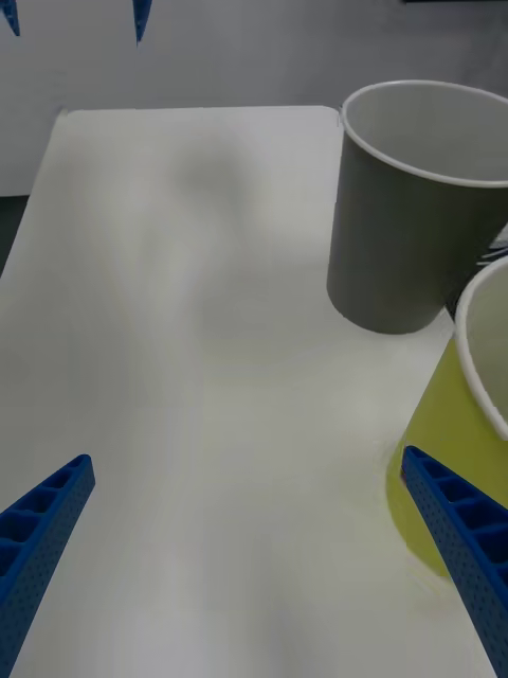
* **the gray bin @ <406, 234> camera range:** 15.8 in
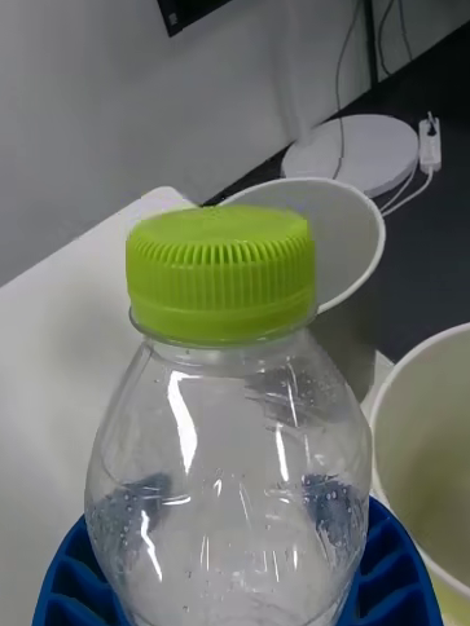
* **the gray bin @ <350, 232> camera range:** 22.1 in
